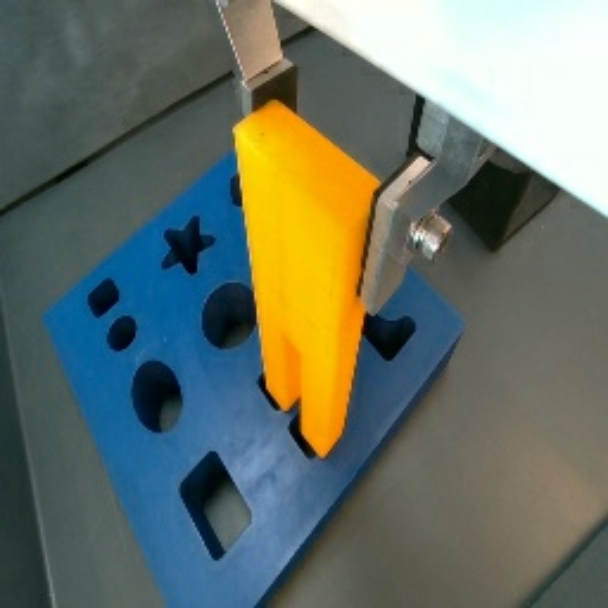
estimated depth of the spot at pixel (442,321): 260 mm
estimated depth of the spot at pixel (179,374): 261 mm
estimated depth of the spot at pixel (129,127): 434 mm
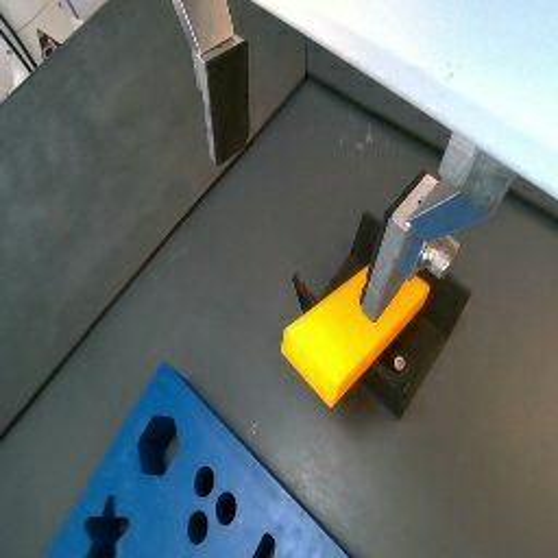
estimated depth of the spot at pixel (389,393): 286 mm
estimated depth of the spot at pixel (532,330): 316 mm
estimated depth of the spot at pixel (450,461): 295 mm
